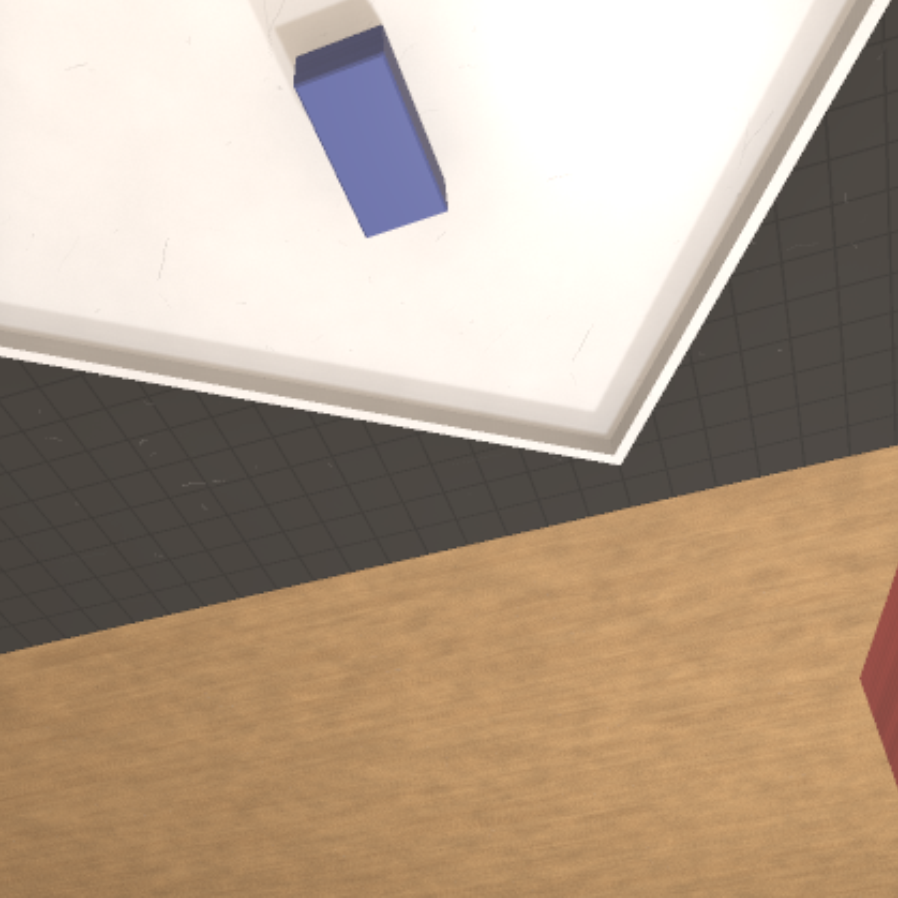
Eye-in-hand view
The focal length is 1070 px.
**What's the distance between the gripper's fingertips and the tray seen at (524, 63) (cm)? Number only.**
22.7

**Does the TCP fall short of the block seen at (371, 131) after 40 centimeters along its heading? Yes or no?**
No.

**my fingertips and point (204, 76), less than 10 centimeters apart? Yes or no?**
No.

